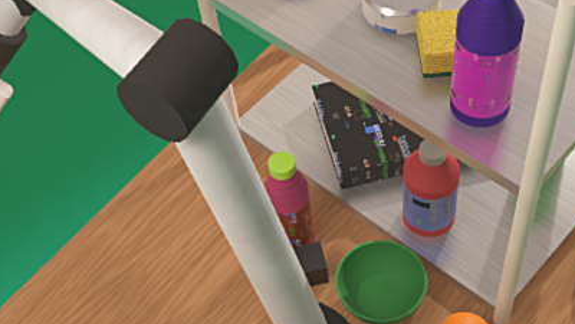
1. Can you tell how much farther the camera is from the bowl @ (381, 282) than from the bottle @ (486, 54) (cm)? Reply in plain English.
28.6 cm farther.
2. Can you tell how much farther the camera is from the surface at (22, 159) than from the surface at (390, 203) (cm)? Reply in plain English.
97.3 cm farther.
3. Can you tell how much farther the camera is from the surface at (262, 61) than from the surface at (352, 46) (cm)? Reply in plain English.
35.7 cm farther.
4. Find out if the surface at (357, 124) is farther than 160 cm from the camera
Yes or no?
no
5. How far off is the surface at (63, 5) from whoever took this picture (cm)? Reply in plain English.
78.7 cm or so.
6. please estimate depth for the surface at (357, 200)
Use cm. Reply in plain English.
I'd say 113.0 cm.
